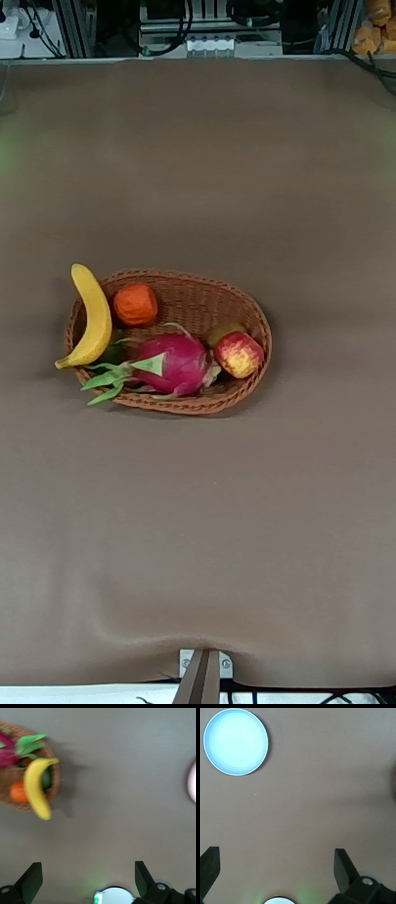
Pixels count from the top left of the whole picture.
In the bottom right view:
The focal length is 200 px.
Question: Grasp planning: width of the blue plate seen at (235, 741)?
Answer: ~7.9 in

Question: Quick one: depth of the blue plate seen at (235, 741)?
Answer: ~23.8 in

